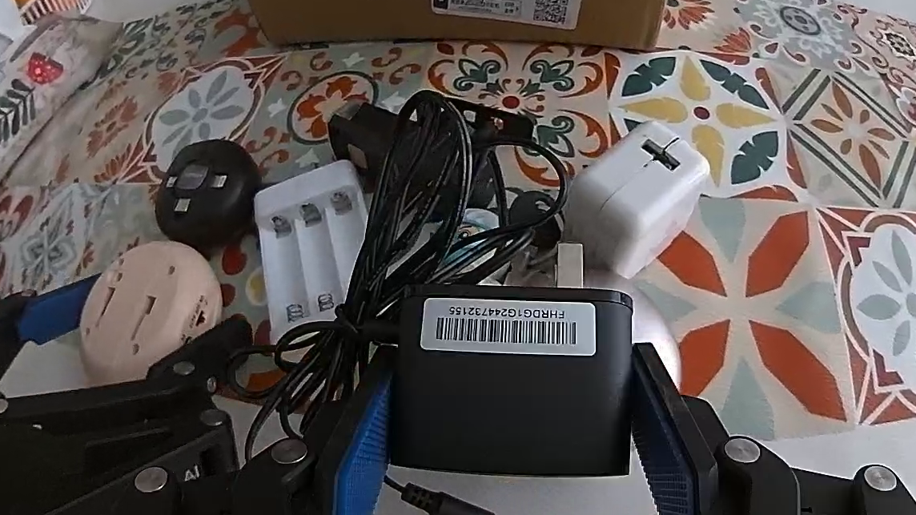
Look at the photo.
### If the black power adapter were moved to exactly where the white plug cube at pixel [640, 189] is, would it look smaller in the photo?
yes

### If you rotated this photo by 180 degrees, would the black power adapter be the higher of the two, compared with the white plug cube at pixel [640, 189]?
yes

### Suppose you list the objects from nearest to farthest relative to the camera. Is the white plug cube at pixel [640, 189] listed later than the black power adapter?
yes

